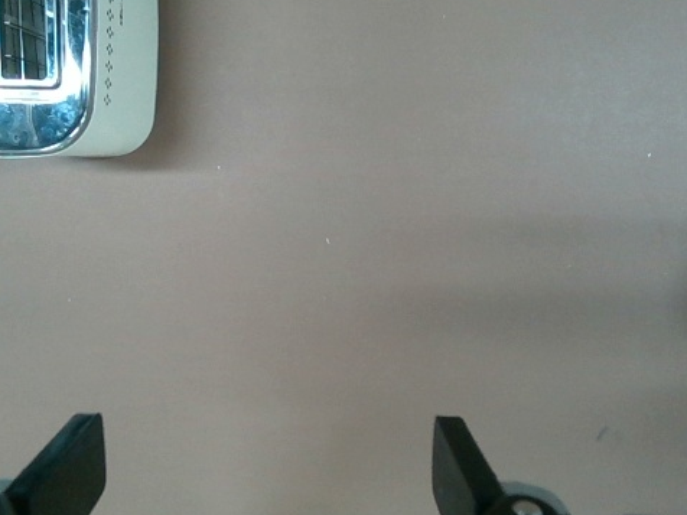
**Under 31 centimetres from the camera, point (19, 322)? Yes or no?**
no

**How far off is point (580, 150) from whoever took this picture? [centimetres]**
58.9 centimetres

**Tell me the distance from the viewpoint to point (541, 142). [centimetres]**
58.7 centimetres

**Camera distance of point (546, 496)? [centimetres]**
65.3 centimetres

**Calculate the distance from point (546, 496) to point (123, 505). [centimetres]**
48.5 centimetres

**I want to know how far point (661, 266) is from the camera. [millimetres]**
611 millimetres

